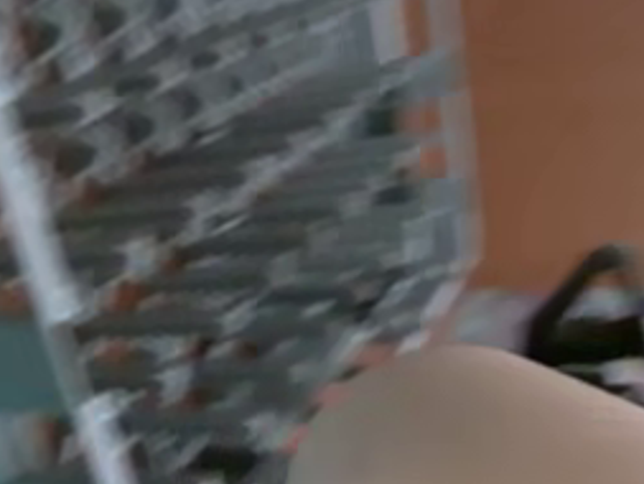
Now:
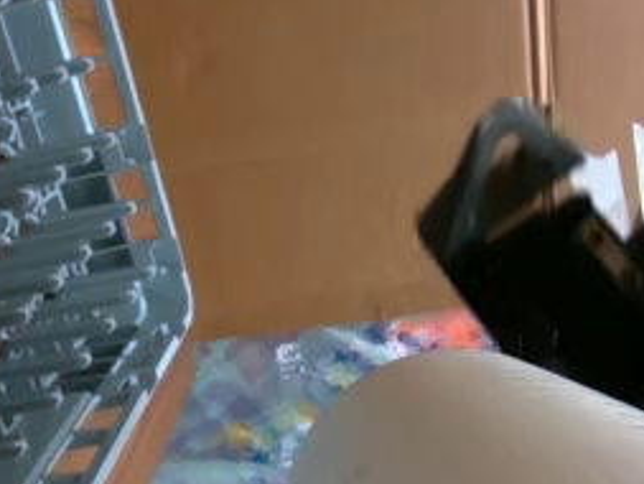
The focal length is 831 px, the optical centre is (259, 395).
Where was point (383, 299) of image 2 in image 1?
out of view
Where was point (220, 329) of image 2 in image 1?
[486, 279]
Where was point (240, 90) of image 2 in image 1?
[553, 22]
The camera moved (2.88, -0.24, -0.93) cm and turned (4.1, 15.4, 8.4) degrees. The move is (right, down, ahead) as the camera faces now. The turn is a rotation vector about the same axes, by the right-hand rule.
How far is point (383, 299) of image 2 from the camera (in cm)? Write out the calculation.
Same point in image 1: out of view, so can't triangulate
Estimated depth ≈ 96.1 cm
